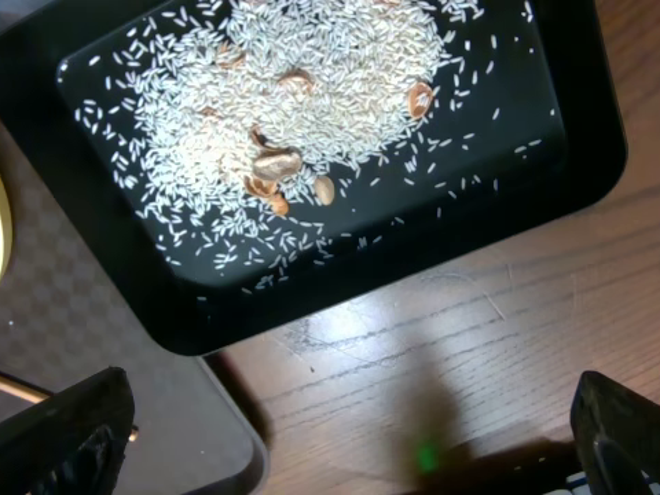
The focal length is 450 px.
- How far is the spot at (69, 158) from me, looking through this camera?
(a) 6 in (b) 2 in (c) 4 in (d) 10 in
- d
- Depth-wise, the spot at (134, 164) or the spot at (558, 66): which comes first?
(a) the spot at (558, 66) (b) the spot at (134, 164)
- a
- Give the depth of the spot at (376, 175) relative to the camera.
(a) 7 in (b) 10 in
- b
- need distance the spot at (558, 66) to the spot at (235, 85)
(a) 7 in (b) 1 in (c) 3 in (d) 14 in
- a
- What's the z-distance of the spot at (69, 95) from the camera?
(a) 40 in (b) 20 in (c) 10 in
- c
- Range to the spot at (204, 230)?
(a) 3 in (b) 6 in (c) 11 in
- c
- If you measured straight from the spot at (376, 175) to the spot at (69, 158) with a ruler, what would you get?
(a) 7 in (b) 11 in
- a
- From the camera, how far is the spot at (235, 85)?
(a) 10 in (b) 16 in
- a
